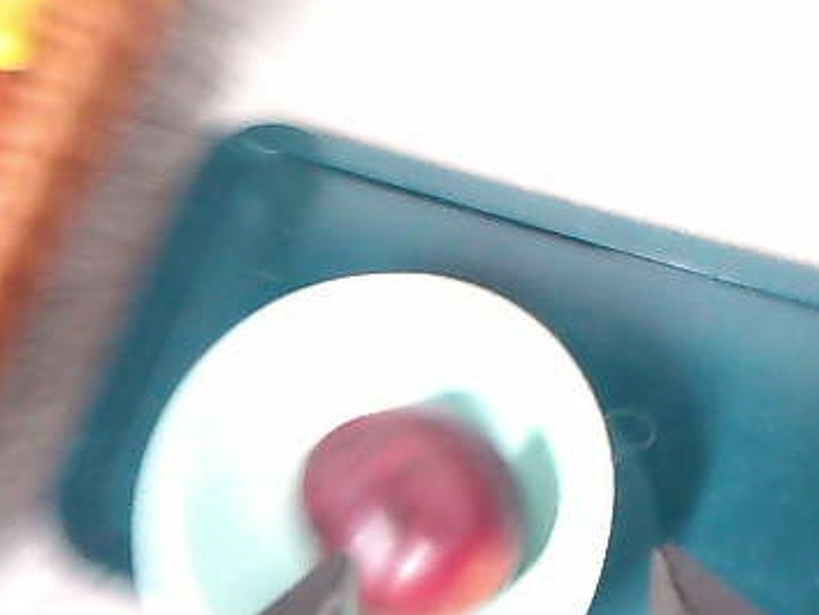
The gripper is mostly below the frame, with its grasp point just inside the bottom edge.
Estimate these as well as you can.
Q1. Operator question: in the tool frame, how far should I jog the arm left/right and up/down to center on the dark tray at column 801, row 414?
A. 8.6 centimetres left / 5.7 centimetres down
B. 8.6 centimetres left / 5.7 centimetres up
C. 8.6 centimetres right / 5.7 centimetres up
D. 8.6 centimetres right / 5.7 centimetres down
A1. D. 8.6 centimetres right / 5.7 centimetres down

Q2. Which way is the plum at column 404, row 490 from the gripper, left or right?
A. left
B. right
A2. A. left

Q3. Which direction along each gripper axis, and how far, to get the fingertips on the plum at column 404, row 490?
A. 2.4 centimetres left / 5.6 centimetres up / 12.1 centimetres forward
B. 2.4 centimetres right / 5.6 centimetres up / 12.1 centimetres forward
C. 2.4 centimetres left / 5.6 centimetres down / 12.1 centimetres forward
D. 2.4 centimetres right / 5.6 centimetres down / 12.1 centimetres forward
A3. C. 2.4 centimetres left / 5.6 centimetres down / 12.1 centimetres forward

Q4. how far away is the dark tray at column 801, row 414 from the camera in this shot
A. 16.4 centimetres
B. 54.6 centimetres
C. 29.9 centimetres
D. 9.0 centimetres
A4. C. 29.9 centimetres

